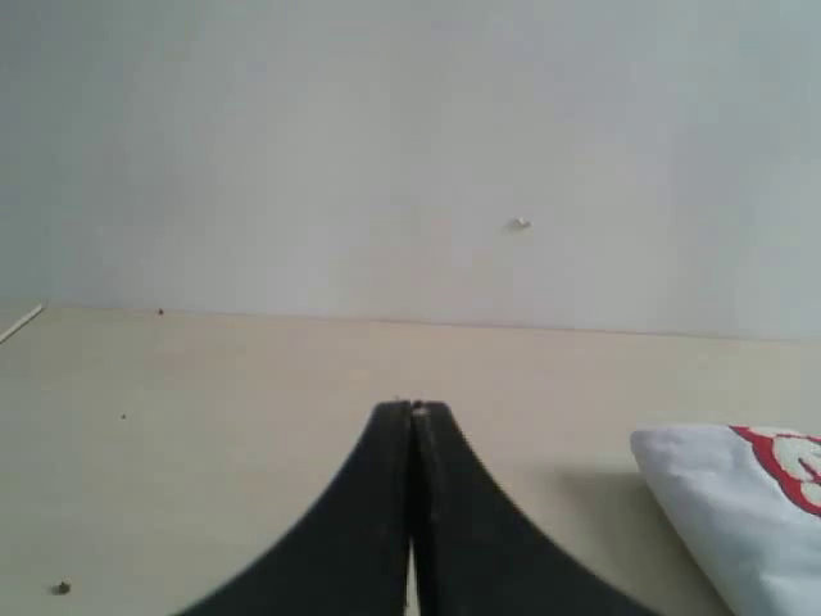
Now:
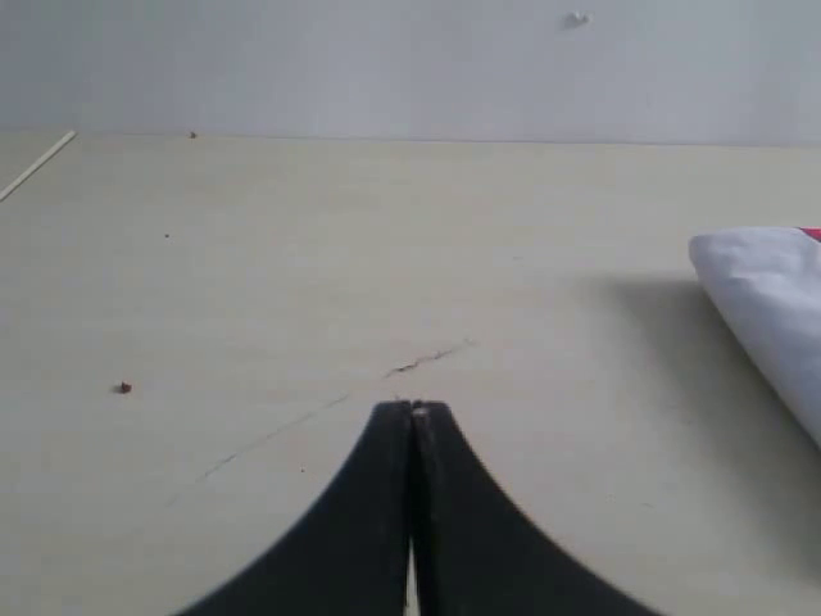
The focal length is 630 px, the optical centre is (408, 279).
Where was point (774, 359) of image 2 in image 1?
[714, 561]
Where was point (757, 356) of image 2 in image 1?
[699, 556]
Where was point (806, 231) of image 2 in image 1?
[735, 430]
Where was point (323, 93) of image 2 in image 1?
[291, 276]
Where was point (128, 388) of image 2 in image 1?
[67, 588]
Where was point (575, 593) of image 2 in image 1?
on the gripper
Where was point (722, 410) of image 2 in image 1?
[670, 614]
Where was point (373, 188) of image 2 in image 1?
[334, 368]
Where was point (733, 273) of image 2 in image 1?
[671, 470]
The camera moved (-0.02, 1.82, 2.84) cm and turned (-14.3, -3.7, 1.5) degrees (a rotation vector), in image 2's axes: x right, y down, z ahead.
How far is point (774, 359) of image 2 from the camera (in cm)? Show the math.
In image 1: (714, 561)
Lens distortion: small
Corrected for the turn = (714, 561) rotated by (14.3, 3.7, -1.5) degrees = (746, 386)
Disparity in x = 746 - 774 = -28 px
Pixels from centre = 746 - 408 = 338 px
Depth = (focal length × move right - pixels from centre × move ahead) / disparity = (630 × (-0.02) - 338 × 2.84) / (-28) = (-12.6 - 959.92) / (-28) = -972.52 / (-28) = 34.7 cm
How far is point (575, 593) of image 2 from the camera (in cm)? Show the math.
In image 1: it moves with the camera, so can't triangulate
Depth ≈ 6.2 cm
